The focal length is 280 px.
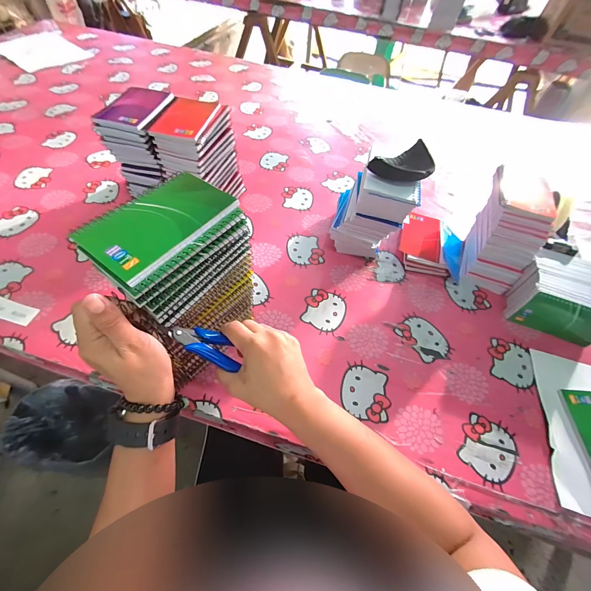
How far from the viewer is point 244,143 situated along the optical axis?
768 millimetres

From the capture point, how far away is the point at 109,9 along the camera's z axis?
1359 mm

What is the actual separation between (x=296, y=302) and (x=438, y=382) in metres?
0.262

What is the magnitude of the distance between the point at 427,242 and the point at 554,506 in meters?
0.440

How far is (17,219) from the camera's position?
56.6cm

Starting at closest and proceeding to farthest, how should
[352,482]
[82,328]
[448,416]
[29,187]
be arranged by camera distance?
[82,328] < [352,482] < [448,416] < [29,187]

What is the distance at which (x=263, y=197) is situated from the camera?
654 millimetres

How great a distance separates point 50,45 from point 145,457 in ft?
4.884

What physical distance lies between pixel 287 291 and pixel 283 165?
38.5cm

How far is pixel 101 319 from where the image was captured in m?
0.226

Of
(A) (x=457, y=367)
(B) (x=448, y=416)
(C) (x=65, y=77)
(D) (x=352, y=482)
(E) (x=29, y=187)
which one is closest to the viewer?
(D) (x=352, y=482)

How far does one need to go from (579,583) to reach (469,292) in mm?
1230

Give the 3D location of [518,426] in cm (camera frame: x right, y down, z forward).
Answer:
(32.7, 19.3, 41.6)

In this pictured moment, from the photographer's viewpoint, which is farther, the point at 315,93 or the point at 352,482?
the point at 315,93

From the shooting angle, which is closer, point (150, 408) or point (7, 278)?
point (150, 408)

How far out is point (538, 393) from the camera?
1.449 feet

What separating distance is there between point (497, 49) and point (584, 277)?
5.368 ft

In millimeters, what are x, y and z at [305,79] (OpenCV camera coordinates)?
(40, -839, 1102)

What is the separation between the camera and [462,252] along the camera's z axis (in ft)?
1.960

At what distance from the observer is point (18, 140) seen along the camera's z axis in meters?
0.710

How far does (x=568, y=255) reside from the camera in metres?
0.488

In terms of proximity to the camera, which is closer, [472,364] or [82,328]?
[82,328]

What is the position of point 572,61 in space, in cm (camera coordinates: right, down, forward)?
(147.1, -124.2, 150.4)
